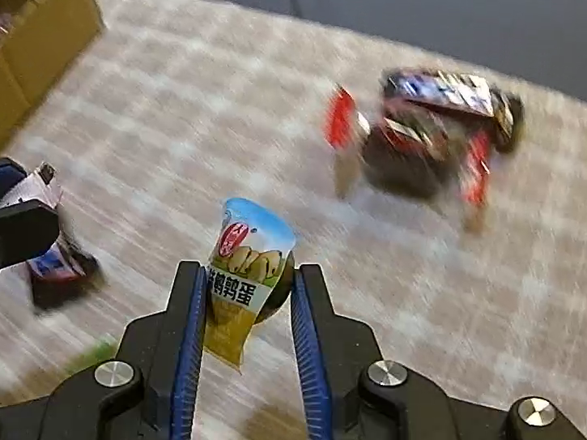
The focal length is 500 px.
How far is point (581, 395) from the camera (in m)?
0.155
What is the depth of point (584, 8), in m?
0.558
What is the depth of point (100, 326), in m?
0.218
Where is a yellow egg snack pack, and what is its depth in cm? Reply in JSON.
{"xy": [248, 273], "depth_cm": 11.5}
